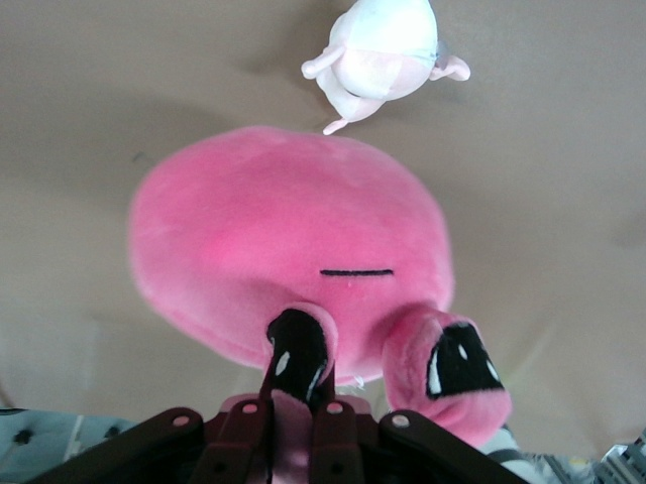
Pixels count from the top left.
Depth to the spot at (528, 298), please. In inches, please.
29.6 in
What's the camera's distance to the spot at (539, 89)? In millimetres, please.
554 mm
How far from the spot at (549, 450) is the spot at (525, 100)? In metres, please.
0.952 m
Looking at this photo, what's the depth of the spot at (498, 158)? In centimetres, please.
59.5 cm
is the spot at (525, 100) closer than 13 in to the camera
no
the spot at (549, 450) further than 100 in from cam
no
